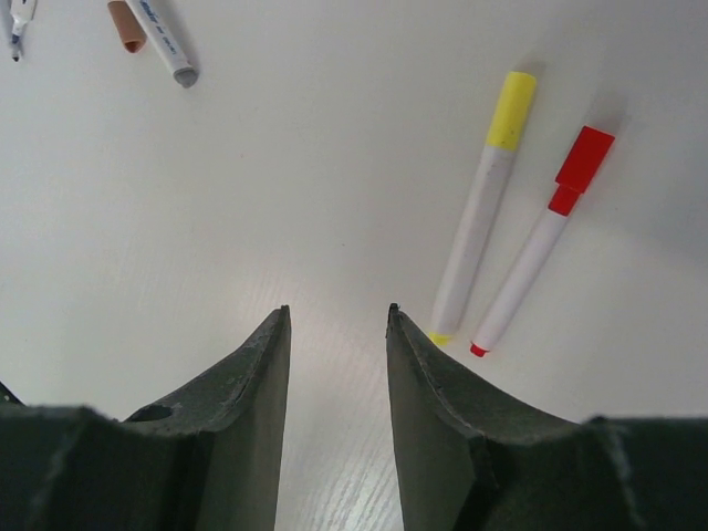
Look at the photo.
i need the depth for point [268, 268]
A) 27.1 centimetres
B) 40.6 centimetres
A) 27.1 centimetres
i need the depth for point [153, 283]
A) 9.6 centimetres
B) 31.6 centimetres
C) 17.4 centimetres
B) 31.6 centimetres
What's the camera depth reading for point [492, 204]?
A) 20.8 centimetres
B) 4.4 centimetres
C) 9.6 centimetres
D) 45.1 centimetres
A) 20.8 centimetres
